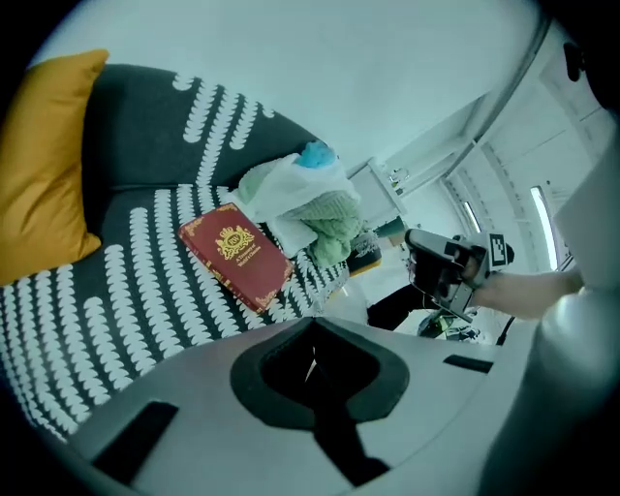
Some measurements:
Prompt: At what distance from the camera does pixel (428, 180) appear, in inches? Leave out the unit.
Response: 111.3

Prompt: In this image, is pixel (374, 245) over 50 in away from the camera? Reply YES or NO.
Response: NO.

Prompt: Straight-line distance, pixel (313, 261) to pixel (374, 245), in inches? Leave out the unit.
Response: 13.6

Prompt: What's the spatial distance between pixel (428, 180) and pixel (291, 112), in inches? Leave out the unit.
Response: 158.4

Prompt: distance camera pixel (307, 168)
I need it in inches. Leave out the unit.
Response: 19.5

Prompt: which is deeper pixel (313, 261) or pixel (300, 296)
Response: pixel (313, 261)

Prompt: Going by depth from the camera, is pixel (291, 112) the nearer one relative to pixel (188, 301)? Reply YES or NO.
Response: NO.

